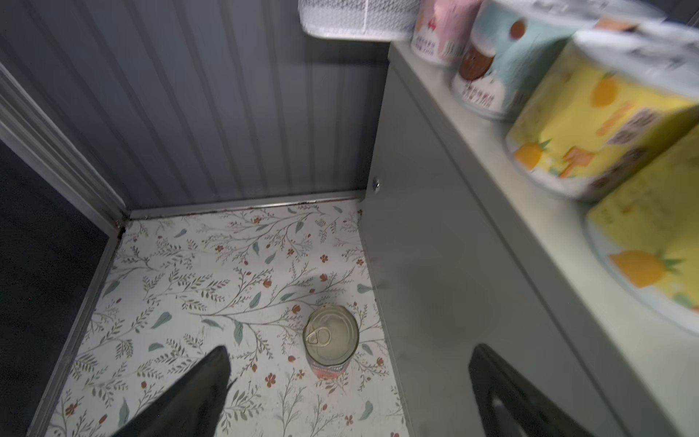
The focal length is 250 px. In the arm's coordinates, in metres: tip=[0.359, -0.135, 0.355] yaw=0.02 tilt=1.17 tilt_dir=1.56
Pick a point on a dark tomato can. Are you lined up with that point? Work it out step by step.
Dark tomato can: at (330, 339)
Spot straight below the gripper: (330, 420)
Gap right in the picture ≈ -0.006 m
Gap up in the picture ≈ 0.073 m
Picture right, in the arm's axes = (cos(yaw), sin(yaw)) = (cos(0.02), sin(0.02)) = (1.000, 0.020)
Picture up, in the arm's axes = (-sin(yaw), cos(yaw)) = (-0.020, 1.000)
Move = gap right * picture right + gap up * picture up = -0.006 * (1.000, 0.020) + 0.073 * (-0.020, 1.000) = (-0.007, 0.073) m
Goal = tip + move = (0.359, -0.135) + (-0.007, 0.073) = (0.352, -0.062) m
Distance to move = sqrt((-0.007)^2 + 0.073^2) = 0.073 m
Lined up (within 0.02 m)? 0.073 >= 0.02, so no
